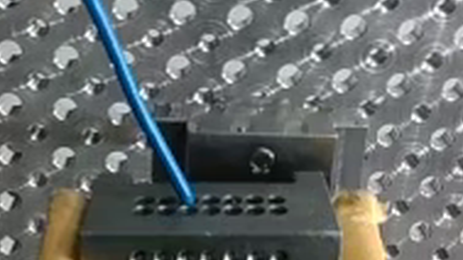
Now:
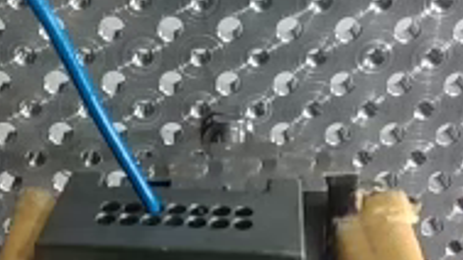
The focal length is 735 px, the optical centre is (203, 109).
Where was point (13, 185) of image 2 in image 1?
[12, 159]
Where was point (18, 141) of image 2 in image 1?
[22, 113]
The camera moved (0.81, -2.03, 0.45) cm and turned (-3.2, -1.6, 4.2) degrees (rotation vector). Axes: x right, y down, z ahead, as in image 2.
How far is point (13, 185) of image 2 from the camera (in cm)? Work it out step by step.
Match in image 1: (12, 159)
Lens distortion: small
With the camera's turn undone = (12, 159) rotated by (3.2, 1.6, -4.2) degrees = (37, 131)
Parallax in y = 131 − 185 = -54 px
Pixels from centre = 131 − 109 = 22 px
Depth = (focal length × move down − pixels from centre × move ahead) ÷ parallax = (735 × (-2.03) − 22 × 0.45) ÷ (-54) = (-1492.05 − 9.9) ÷ (-54) = -1501.95 ÷ (-54) = 27.8 cm
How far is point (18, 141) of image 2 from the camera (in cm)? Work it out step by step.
Match in image 1: (22, 113)
Lens distortion: small
With the camera's turn undone = (22, 113) rotated by (3.2, 1.6, -4.2) degrees = (43, 84)
Parallax in y = 84 − 141 = -57 px
Pixels from centre = 84 − 109 = -25 px
Depth = (focal length × move down − pixels from centre × move ahead) ÷ parallax = (735 × (-2.03) − (-25) × 0.45) ÷ (-57) = (-1492.05 − (-11.25)) ÷ (-57) = -1480.8 ÷ (-57) = 26.0 cm
